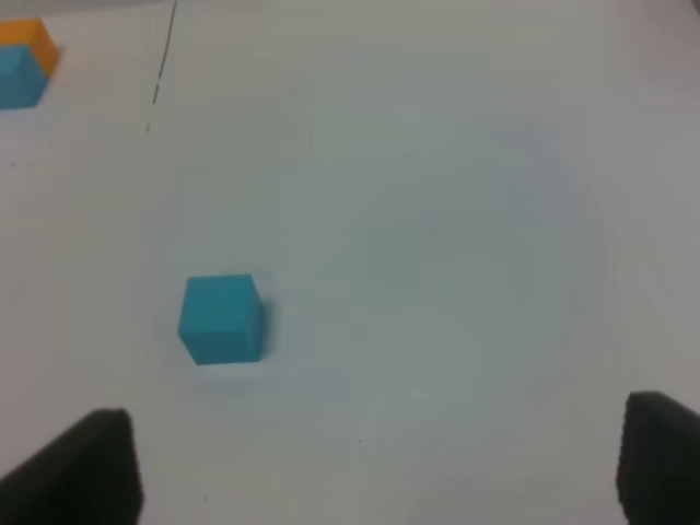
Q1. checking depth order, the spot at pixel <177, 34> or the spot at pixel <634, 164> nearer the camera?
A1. spot at pixel <634, 164>

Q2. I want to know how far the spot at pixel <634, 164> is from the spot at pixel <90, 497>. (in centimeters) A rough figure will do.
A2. 49

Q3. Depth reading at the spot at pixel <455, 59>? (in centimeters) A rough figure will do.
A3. 61

